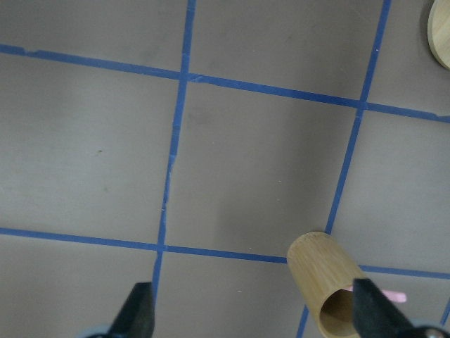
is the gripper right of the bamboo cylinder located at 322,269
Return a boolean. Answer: false
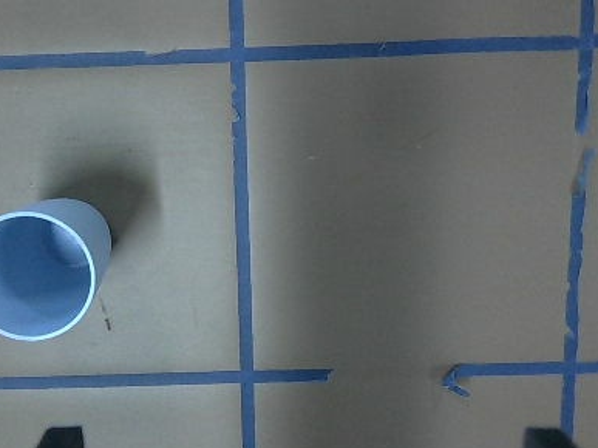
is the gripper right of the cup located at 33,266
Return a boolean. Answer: true
